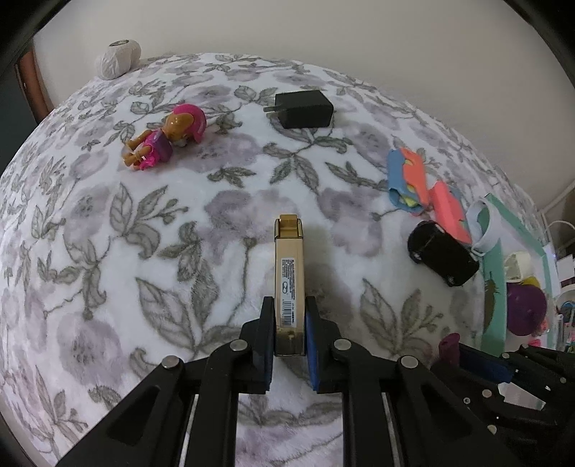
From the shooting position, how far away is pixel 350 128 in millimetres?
219

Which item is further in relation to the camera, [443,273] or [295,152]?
[295,152]

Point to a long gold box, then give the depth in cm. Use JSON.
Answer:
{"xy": [288, 273], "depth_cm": 11.6}

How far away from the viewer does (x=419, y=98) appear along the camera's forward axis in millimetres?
295

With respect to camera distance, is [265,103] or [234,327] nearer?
[234,327]

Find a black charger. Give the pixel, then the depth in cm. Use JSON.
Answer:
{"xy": [302, 110], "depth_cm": 18.7}

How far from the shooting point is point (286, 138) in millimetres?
195

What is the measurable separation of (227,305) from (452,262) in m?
0.173

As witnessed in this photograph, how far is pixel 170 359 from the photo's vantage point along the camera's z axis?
0.220 feet

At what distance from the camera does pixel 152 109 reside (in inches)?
7.95

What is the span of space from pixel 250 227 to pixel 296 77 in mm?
274

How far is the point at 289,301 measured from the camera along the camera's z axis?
0.109m

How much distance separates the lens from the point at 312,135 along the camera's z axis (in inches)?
7.99

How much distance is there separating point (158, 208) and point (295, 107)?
0.155 metres

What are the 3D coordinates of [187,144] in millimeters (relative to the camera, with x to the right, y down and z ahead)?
(-94, -97, 178)

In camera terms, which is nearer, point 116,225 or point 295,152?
point 116,225

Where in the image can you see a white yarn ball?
[119, 63]

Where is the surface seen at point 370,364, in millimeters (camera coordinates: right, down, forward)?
(30, 42, 67)

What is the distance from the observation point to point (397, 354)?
0.128 meters

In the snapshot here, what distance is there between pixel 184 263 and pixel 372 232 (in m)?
0.140

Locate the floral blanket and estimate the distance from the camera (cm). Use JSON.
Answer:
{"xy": [180, 223], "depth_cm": 14.6}
